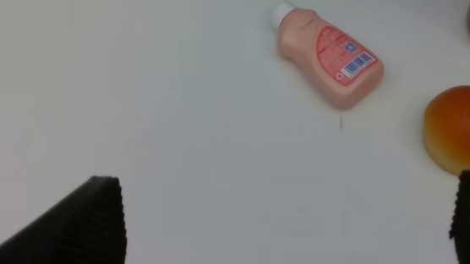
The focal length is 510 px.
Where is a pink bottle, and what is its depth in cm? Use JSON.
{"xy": [335, 61], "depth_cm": 41.2}
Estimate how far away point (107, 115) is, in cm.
42.1
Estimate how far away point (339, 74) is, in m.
0.405
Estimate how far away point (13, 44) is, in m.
0.465
